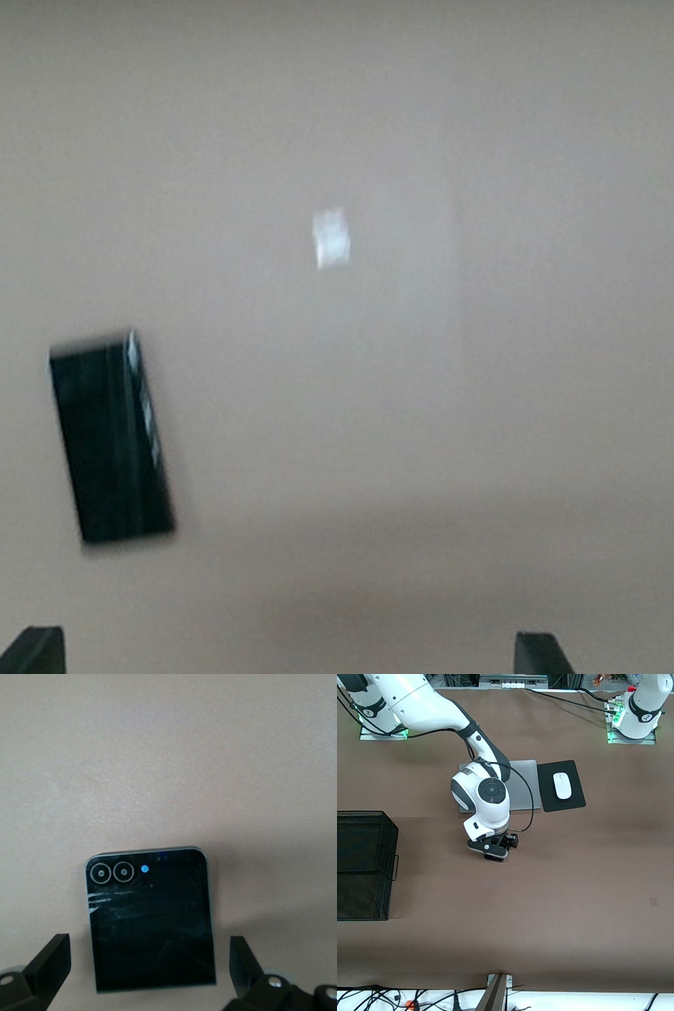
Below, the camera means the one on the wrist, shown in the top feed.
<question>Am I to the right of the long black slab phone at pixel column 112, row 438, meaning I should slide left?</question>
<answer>Yes</answer>
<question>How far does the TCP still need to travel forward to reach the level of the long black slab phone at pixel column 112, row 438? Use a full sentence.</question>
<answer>The fingertips would draw even with the long black slab phone at pixel column 112, row 438 after a forward move of 0.411 m.</answer>
